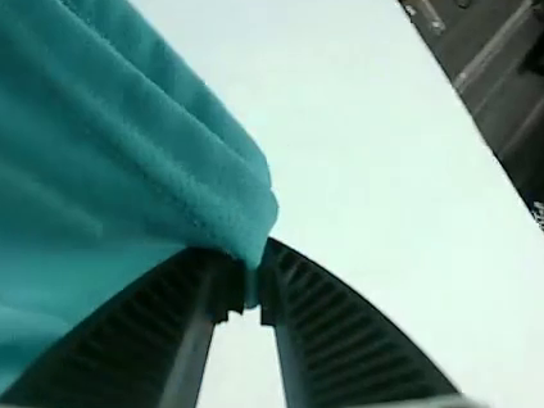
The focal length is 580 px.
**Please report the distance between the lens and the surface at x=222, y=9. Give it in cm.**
Around 33.9 centimetres

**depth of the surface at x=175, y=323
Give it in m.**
Around 0.107 metres

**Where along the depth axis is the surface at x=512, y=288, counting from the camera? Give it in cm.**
Around 44.4 centimetres

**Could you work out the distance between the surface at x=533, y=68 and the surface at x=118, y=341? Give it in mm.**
Around 1805 millimetres

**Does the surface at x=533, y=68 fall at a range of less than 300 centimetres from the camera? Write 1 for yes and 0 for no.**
1

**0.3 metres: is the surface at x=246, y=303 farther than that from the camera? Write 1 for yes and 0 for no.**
0

